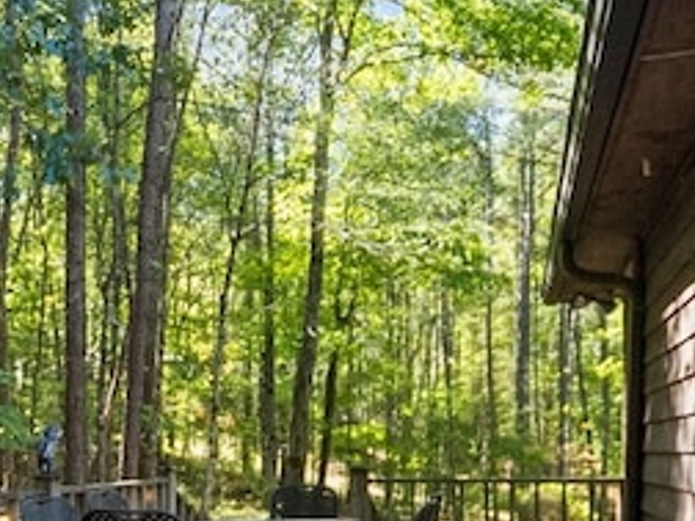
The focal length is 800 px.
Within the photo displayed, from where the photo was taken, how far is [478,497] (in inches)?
579

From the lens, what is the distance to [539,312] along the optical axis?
20493 millimetres

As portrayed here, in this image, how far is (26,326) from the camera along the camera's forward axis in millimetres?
13745

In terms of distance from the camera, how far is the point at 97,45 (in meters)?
6.51

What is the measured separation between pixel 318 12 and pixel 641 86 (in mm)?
7397

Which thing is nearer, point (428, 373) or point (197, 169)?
point (197, 169)

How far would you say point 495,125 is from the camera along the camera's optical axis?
17267mm

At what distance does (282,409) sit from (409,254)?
514cm

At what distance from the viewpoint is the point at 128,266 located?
1172cm

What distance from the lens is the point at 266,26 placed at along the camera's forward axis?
33.7ft

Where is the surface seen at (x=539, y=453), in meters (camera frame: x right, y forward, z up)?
(3.47, 14.70, -3.59)

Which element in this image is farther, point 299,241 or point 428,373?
point 428,373

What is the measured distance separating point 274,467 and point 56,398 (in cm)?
539

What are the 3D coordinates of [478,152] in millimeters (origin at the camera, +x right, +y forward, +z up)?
(2030, 13574, 1634)

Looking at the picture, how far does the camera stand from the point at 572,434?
16567 mm

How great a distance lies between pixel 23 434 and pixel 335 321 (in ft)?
16.5

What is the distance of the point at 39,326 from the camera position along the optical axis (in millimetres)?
13650

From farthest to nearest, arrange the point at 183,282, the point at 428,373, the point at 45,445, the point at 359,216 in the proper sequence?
the point at 428,373 > the point at 183,282 > the point at 359,216 > the point at 45,445

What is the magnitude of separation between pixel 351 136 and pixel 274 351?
3.26 meters

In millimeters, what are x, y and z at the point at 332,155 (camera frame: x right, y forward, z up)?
(-260, 11204, 1355)

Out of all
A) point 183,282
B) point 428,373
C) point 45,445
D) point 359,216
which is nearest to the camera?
point 45,445

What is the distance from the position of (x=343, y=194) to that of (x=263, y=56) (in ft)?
7.02

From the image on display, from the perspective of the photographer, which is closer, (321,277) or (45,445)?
(45,445)
